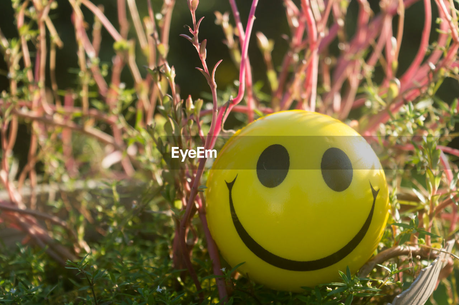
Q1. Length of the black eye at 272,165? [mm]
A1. Probably 15mm.

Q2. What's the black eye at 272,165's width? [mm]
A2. About 10mm, judging by the image.

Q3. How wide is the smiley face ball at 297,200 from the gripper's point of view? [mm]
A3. The smiley face ball at 297,200: about 60mm.

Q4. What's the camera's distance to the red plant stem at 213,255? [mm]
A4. Approximately 199mm.

